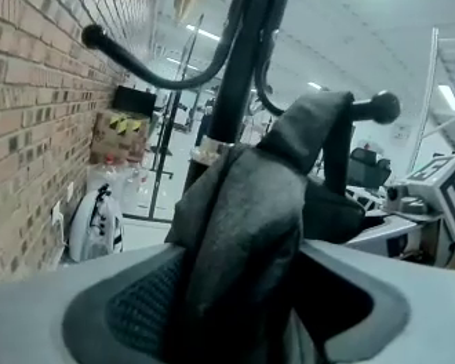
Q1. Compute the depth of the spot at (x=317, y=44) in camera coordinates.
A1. around 314.9 cm

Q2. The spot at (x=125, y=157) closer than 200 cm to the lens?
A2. yes

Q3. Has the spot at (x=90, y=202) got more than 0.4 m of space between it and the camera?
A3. yes

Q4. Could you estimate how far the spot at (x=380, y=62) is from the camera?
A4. around 285.2 cm

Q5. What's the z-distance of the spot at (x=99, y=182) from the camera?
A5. around 143.9 cm

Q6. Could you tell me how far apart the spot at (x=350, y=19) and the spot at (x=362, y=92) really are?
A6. around 259.8 cm

